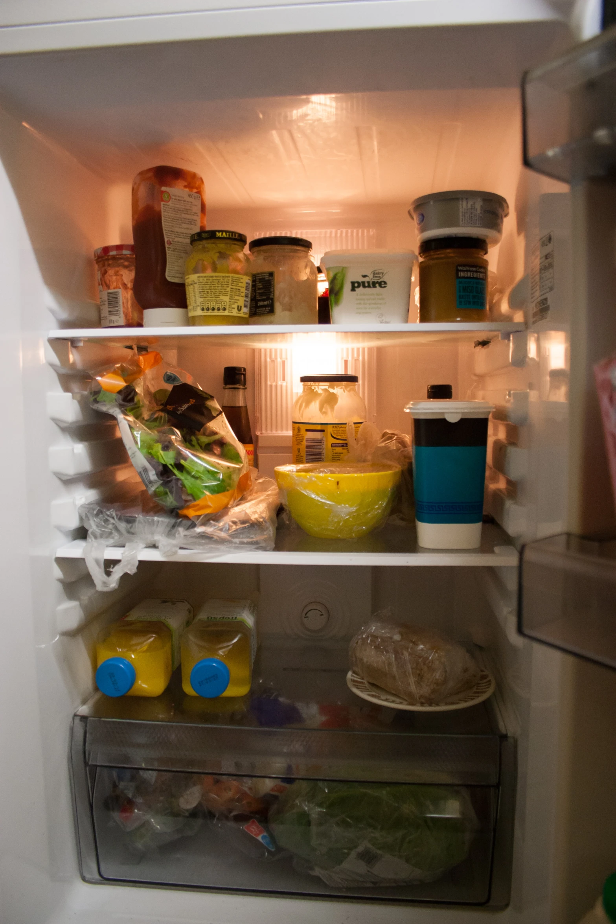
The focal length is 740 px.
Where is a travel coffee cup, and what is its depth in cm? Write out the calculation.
Position in the image: (449, 470)
Edges: (445, 387), (449, 548)
Apparent span = √((449 - 445)² + (548 - 387)²) = 161 px
True span ≈ 17.7 cm
Depth = focal length · true span / apparent span = 740 · 17.7 / 161 = 81.4 cm
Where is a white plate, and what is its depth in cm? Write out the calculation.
Position in the image: (398, 702)
Edges: (348, 687), (490, 695)
Apparent span = √((490 - 348)² + (695 - 687)²) = 142 px
True span ≈ 16.4 cm
Depth = focal length · true span / apparent span = 740 · 16.4 / 142 = 85.5 cm
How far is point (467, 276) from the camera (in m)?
0.814
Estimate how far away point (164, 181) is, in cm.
87.9
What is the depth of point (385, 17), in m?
0.640
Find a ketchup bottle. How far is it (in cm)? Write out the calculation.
Position in the image: (165, 240)
Edges: (158, 325), (169, 168)
Apparent span = √((169 - 158)² + (325 - 168)²) = 157 px
True span ≈ 18.8 cm
Depth = focal length · true span / apparent span = 740 · 18.8 / 157 = 88.6 cm
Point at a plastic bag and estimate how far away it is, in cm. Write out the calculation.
Position in the image: (374, 830)
Edges: (271, 826), (474, 833)
Apparent span = √((474 - 271)² + (833 - 826)²) = 203 px
True span ≈ 22.6 cm
Depth = focal length · true span / apparent span = 740 · 22.6 / 203 = 82.4 cm
